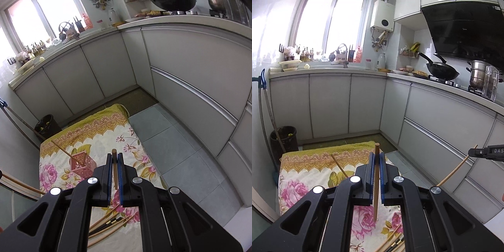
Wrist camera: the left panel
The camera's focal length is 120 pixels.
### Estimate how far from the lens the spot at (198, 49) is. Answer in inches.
14.5in

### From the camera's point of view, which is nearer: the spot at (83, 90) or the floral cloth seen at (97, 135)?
The floral cloth seen at (97, 135)

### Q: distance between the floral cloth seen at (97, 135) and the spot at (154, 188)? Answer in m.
0.588m

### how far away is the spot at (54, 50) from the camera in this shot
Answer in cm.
113.0cm

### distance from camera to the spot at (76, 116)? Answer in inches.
51.0in

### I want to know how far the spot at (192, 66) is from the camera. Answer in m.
0.469m

